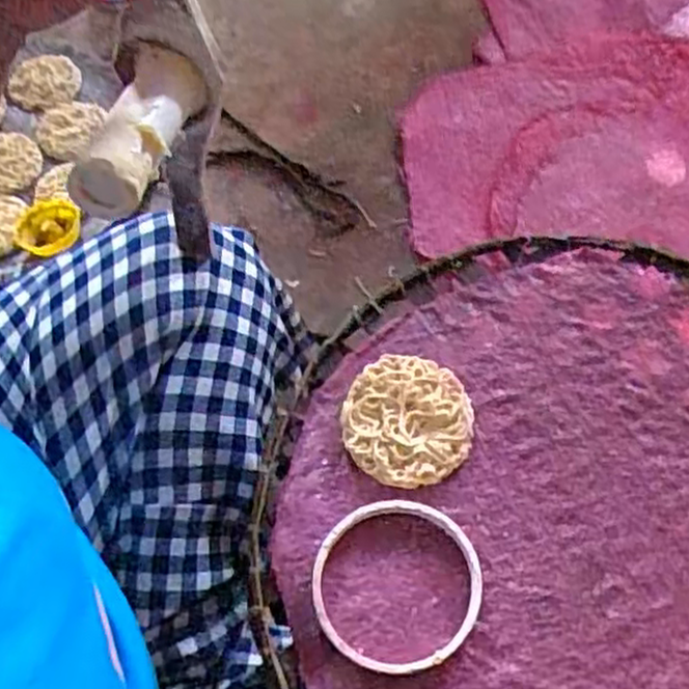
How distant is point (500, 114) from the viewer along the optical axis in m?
0.846

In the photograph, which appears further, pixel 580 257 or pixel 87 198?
pixel 580 257

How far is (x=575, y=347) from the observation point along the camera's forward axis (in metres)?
0.494

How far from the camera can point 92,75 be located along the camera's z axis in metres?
0.887

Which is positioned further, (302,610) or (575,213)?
(575,213)

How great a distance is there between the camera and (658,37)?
873mm

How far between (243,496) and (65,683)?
213 millimetres

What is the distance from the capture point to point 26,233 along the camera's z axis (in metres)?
0.753

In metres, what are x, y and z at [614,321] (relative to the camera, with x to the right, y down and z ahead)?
(0.173, -0.015, 0.500)

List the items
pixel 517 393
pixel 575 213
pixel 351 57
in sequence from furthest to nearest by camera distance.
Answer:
pixel 351 57 → pixel 575 213 → pixel 517 393

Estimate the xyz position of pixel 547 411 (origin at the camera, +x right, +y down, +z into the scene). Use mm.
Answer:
(123, 40, 475)

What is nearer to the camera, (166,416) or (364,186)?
(166,416)

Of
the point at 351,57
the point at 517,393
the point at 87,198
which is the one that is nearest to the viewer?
the point at 87,198

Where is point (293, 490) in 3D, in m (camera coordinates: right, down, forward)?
(-0.029, 0.083, 0.451)

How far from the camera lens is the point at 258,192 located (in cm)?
81.5

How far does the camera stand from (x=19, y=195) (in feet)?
2.602

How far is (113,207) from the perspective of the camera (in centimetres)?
37.6

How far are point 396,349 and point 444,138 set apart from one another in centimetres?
41.0

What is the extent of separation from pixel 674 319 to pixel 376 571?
24.7 cm

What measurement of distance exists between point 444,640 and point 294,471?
0.404ft

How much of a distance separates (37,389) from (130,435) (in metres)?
0.062

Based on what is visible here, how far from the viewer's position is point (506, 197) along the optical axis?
0.797 m

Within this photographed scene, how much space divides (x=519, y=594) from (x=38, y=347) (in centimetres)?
32.0
